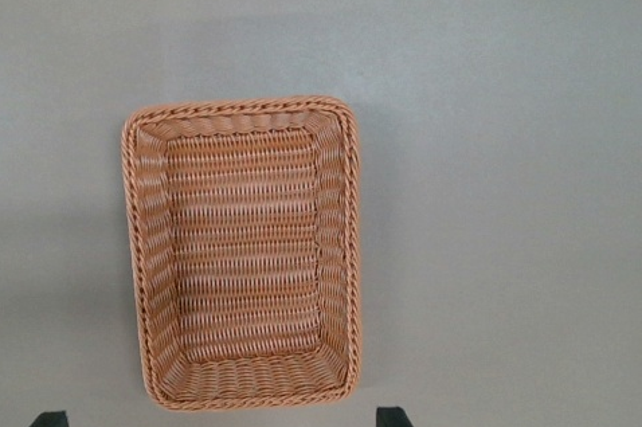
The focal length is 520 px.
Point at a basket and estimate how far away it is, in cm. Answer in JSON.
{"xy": [242, 187], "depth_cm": 60.6}
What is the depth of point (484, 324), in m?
0.635
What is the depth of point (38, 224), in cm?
61.7
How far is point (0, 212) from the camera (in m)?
0.615
